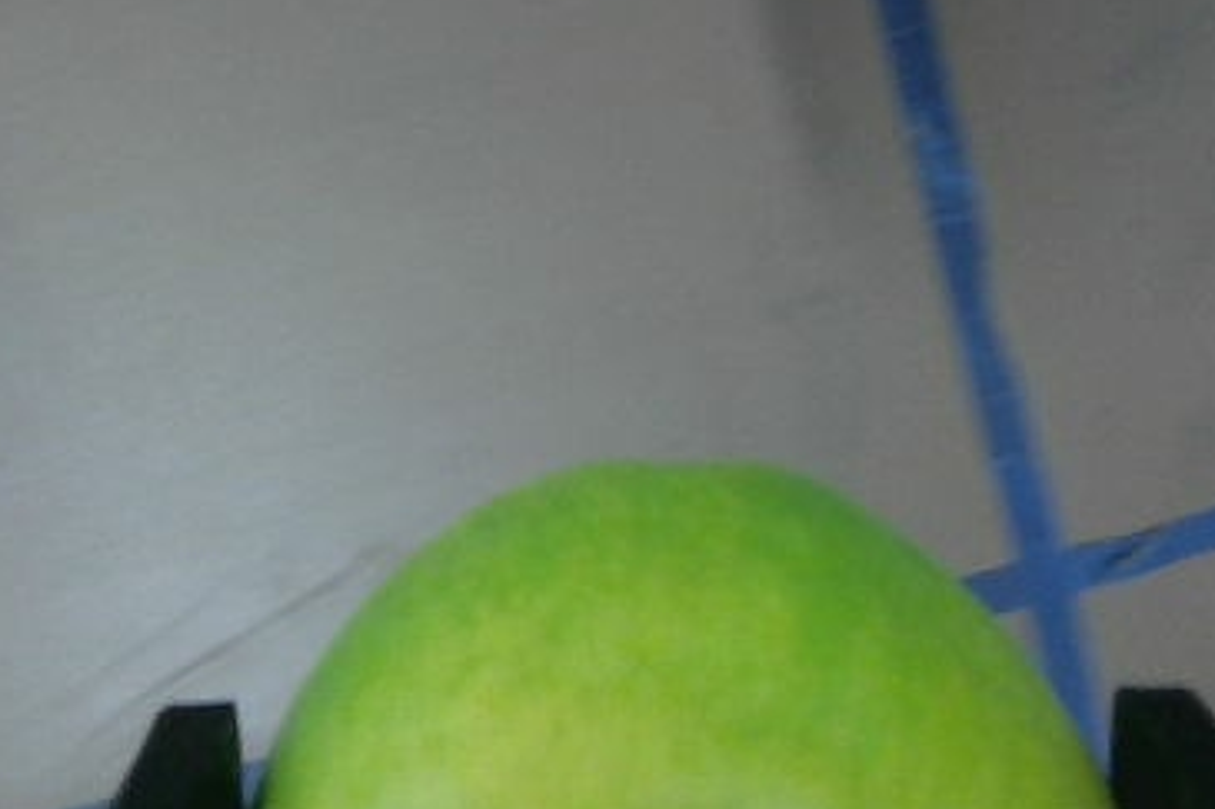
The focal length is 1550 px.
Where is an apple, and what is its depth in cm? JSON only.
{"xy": [667, 727], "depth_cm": 11.6}
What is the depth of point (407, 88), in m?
0.292
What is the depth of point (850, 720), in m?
0.117
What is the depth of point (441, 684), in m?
0.124
